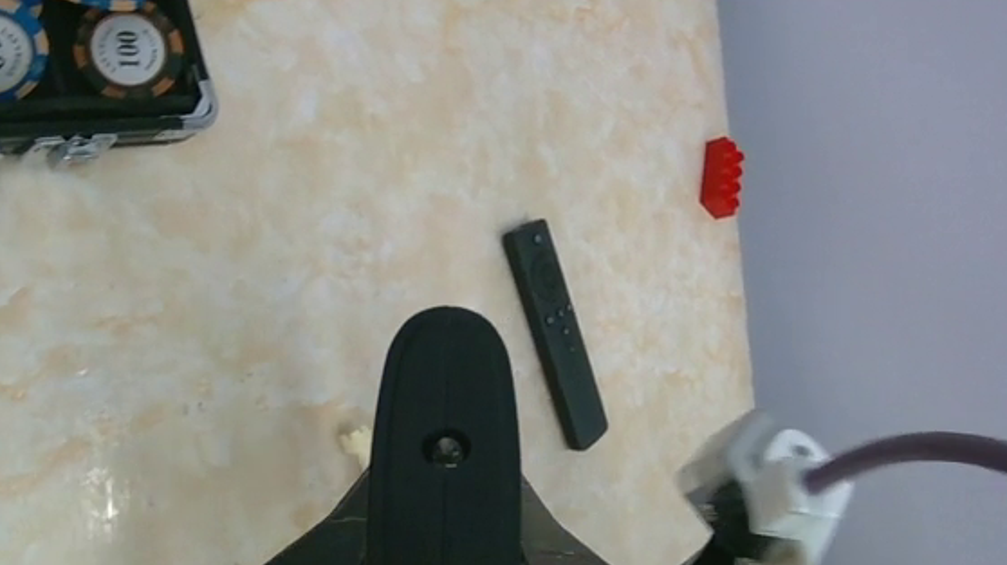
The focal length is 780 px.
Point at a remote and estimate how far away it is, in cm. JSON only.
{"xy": [529, 242], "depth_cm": 48.7}
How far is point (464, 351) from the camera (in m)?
0.087
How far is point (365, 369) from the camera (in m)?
0.400
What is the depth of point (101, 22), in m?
0.295
